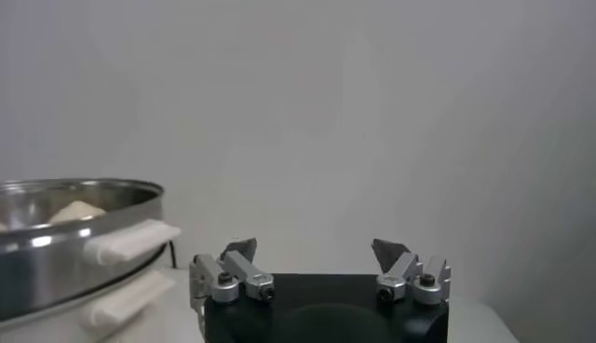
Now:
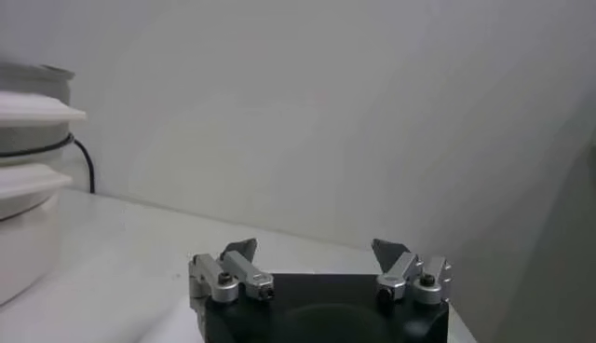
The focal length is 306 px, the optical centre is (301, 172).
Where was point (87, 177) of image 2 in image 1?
[169, 257]
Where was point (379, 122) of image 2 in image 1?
[420, 174]
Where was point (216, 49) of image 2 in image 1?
[263, 133]
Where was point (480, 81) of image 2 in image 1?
[513, 122]
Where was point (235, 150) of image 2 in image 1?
[291, 217]
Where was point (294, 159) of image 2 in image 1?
[346, 218]
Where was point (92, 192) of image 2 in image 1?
[174, 267]
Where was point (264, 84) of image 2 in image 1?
[308, 156]
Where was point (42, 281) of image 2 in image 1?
out of view
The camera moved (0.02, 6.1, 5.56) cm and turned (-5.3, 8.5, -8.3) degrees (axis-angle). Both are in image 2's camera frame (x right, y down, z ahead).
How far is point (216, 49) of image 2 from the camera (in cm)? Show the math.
Same point in image 1: (263, 133)
Lens distortion: small
With the camera's turn undone = (263, 133) rotated by (5.3, -8.5, 8.3) degrees = (223, 94)
Disparity in y = 94 - 49 = 45 px
Pixels from centre = 94 - 172 = -78 px
Depth = (focal length * move down - pixels from centre * move ahead) / disparity = (306 * 6.1 - (-78) * 5.56) / 45 = (1866.6 - (-433.68)) / 45 = 2300.28 / 45 = 51.1 cm
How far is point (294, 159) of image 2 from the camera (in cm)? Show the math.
Same point in image 1: (346, 218)
Lens distortion: small
With the camera's turn undone = (346, 218) rotated by (5.3, -8.5, 8.3) degrees = (295, 192)
Disparity in y = 192 - 159 = 33 px
Pixels from centre = 192 - 172 = 20 px
Depth = (focal length * move down - pixels from centre * move ahead) / disparity = (306 * 6.1 - 20 * 5.56) / 33 = (1866.6 - 111.2) / 33 = 1755.4 / 33 = 53.2 cm
